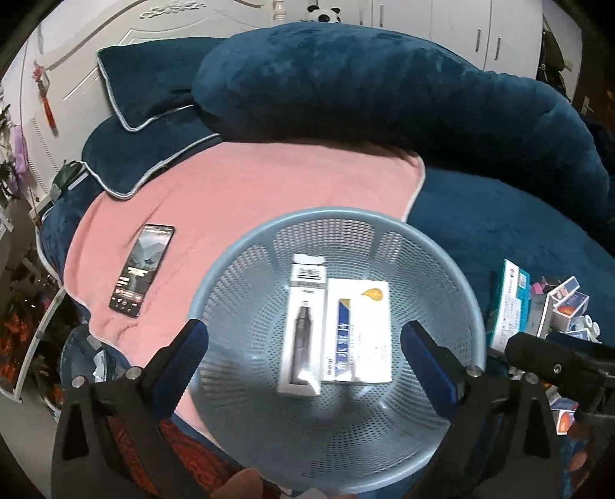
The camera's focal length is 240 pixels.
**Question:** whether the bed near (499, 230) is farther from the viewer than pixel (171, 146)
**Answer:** No.

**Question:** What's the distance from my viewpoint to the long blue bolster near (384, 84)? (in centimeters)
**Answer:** 34.6 cm.

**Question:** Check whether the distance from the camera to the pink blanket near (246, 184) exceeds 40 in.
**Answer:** No.

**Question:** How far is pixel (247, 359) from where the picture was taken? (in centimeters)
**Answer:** 20.9 cm.

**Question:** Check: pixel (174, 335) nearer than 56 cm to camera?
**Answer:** Yes.

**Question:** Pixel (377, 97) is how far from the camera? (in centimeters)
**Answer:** 36.4 cm.

